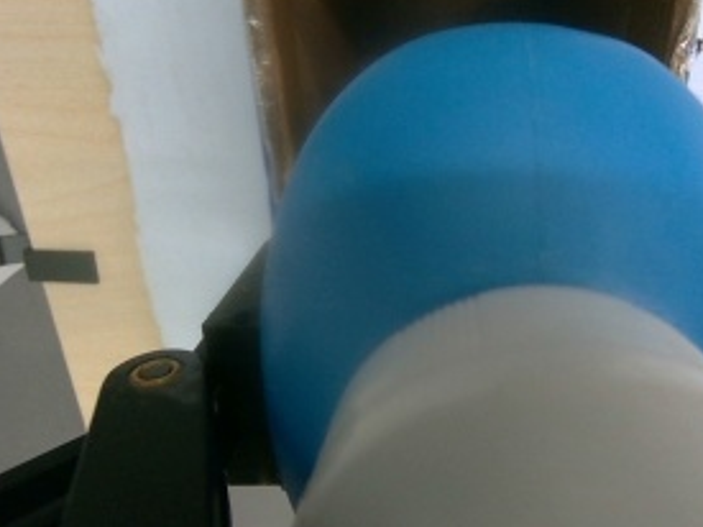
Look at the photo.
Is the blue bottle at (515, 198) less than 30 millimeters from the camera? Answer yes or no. No
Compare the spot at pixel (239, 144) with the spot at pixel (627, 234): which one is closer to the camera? The spot at pixel (627, 234)
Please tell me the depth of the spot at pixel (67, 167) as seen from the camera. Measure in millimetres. 345 millimeters
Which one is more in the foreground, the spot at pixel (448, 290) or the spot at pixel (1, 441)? The spot at pixel (448, 290)
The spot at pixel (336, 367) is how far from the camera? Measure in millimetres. 83 millimeters
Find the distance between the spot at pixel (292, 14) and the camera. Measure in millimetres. 149 millimeters
